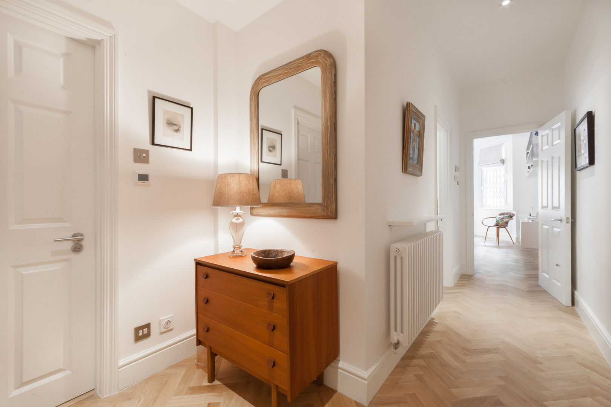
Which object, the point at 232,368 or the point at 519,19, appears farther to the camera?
the point at 519,19

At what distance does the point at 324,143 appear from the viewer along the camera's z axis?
1665 mm

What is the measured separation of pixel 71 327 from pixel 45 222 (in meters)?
0.64

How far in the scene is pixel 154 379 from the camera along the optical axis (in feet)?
5.68

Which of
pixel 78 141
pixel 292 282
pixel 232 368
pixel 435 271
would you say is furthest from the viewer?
pixel 435 271

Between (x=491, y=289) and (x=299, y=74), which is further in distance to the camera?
(x=491, y=289)

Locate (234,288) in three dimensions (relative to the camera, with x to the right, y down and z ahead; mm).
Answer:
(-422, 503, 1533)

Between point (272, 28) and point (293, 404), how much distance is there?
2.60 meters

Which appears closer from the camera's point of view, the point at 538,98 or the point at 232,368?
the point at 232,368

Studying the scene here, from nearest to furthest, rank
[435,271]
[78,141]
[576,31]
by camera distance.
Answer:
[78,141] < [435,271] < [576,31]

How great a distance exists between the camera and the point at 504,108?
385 centimetres

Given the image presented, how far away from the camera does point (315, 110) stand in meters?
1.72

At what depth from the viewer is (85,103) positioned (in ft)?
5.24

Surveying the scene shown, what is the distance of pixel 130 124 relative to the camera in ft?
5.61

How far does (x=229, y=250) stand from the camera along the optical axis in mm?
2273

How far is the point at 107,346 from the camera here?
1590 mm

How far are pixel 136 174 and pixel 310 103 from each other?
4.15ft

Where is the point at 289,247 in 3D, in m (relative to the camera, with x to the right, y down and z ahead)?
(-0.11, 0.32, 1.89)

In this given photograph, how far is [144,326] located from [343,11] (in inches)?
96.2

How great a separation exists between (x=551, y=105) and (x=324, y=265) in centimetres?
421

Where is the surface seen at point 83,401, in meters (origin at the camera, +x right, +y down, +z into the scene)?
(-1.32, 1.18, 1.53)

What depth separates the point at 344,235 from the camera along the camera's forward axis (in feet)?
5.25

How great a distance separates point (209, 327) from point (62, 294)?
86 cm
